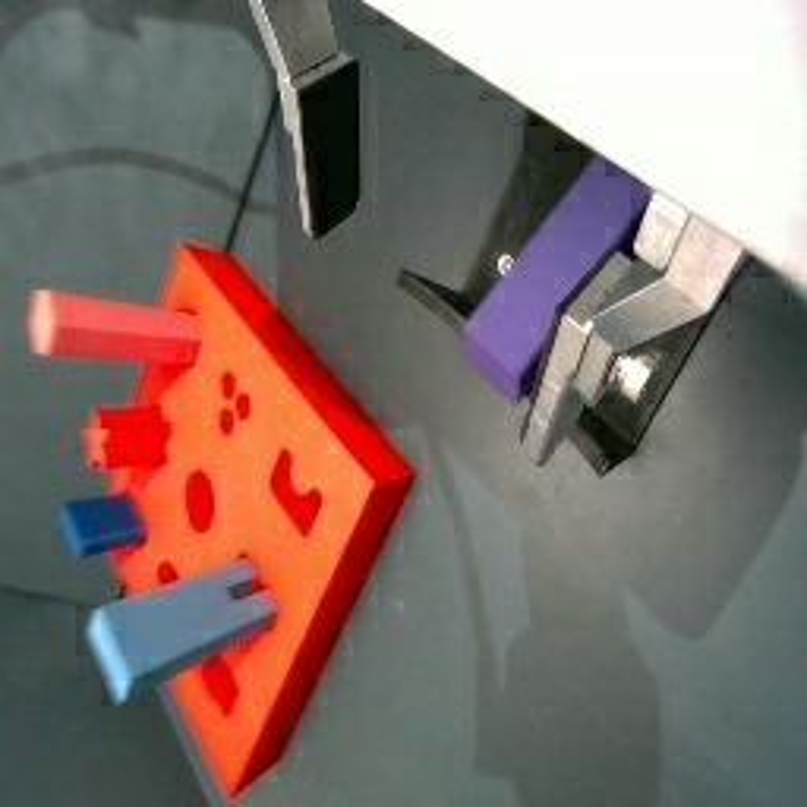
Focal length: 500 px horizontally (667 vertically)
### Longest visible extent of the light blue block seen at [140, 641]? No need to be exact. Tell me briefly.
10 cm or so.

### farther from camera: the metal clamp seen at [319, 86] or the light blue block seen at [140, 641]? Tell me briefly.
Farther: the light blue block

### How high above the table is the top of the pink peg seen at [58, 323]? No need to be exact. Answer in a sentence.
Its top is 15 cm up.

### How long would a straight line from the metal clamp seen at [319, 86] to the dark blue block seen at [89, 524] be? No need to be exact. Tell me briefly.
Estimated: 36 cm.

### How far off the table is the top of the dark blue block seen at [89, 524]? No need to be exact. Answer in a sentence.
It reaches 10 cm.

